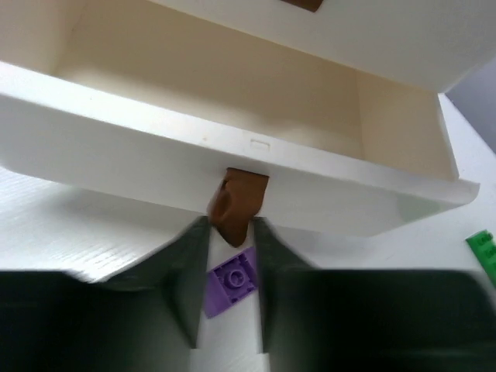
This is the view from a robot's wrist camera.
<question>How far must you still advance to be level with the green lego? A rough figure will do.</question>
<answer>0.10 m in the pointing direction.</answer>
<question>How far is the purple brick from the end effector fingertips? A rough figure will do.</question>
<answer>Something like 0.10 m.</answer>
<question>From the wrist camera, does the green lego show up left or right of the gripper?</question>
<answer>Right, I think.</answer>
